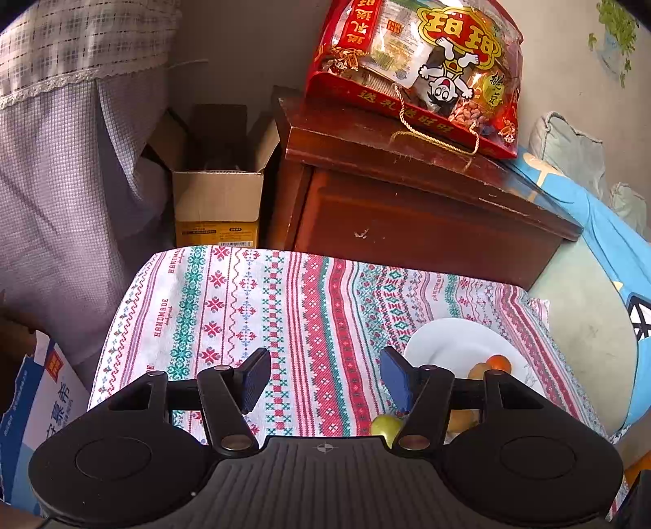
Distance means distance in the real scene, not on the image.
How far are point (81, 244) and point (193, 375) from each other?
0.739 feet

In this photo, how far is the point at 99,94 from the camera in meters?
0.197

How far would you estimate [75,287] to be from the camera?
0.970 ft

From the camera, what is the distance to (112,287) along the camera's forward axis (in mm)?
328

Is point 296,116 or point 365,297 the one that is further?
point 365,297

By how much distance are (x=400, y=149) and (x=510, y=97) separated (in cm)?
36.3

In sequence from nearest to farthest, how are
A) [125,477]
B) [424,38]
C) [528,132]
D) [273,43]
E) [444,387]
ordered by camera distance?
1. [125,477]
2. [444,387]
3. [424,38]
4. [273,43]
5. [528,132]

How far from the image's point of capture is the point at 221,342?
0.257 metres

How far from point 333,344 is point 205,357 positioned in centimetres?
12.1

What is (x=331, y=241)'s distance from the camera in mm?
317

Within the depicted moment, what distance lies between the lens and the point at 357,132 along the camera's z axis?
0.268 m

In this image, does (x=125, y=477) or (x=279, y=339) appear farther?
(x=279, y=339)

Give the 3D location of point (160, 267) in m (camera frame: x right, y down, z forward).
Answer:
(-0.172, -0.015, 0.281)

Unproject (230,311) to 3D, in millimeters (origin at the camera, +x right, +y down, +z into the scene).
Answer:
(-94, 29, 284)

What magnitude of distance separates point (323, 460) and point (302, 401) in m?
0.195

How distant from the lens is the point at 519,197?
0.994 feet

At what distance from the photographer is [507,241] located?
1.207 feet

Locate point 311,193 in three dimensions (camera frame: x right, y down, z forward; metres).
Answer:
(-0.015, -0.084, 0.281)

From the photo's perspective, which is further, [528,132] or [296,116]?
[528,132]

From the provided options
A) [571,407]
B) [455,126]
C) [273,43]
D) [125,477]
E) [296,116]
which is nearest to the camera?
[125,477]

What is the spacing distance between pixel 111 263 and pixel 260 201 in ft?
0.715

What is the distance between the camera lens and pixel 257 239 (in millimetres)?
444

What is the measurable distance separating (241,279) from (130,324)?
0.123 m
